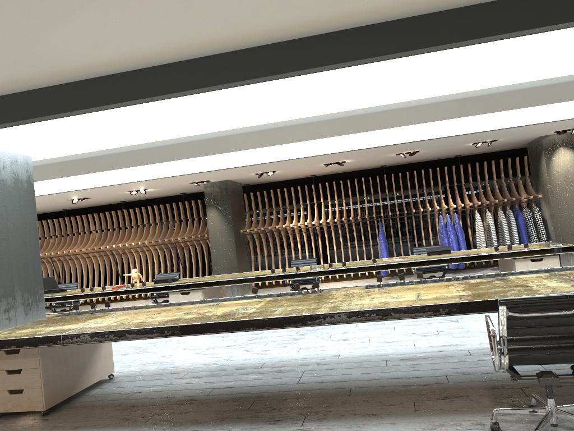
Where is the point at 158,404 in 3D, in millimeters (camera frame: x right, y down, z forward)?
(-1127, 1734, 4372)

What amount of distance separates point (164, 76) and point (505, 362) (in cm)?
309

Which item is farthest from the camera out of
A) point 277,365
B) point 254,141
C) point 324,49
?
point 254,141

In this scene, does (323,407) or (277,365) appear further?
(277,365)

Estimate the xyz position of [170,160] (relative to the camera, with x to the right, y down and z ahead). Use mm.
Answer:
(-1620, -650, 6920)

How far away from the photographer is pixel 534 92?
6.00 metres

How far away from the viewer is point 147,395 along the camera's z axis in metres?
4.68

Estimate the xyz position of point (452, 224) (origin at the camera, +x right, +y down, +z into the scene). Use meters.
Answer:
(4.02, 0.42, 12.06)

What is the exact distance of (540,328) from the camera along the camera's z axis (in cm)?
283

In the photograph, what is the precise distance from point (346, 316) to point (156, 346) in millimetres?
4167

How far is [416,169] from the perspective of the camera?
1615 cm

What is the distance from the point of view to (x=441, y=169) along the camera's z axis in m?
17.0

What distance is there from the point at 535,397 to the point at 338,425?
51.1 inches

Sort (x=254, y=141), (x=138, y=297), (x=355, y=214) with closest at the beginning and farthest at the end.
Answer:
(x=254, y=141), (x=138, y=297), (x=355, y=214)

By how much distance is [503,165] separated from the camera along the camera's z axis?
17.9 meters

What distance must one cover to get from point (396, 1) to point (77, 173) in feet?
18.1

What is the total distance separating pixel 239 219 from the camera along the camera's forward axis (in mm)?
12393

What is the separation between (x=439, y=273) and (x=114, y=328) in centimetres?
917

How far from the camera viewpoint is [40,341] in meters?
4.11

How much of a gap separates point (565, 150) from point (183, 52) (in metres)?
9.45

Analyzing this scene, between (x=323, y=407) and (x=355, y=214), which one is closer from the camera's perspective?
(x=323, y=407)

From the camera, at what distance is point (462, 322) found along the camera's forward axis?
20.4 ft

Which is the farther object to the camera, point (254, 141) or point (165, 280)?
point (165, 280)
